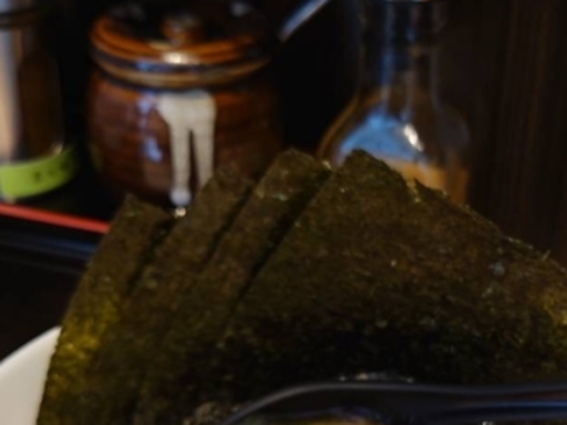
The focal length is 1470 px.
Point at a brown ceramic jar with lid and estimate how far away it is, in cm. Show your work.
Position in the image: (181, 96)
Opposite edges: (114, 194), (245, 4)
Apparent size = sqrt((245 - 114)^2 + (194 - 4)^2) = 231 px
Physical size: about 9.1 cm
Depth = focal length * physical size / apparent size = 1470 * 9.1 / 231 = 57.9 cm
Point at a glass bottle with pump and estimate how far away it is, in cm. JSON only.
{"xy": [405, 42], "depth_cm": 56.5}
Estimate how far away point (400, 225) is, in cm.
45.6
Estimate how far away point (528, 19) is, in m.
0.619
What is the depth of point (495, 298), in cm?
45.9
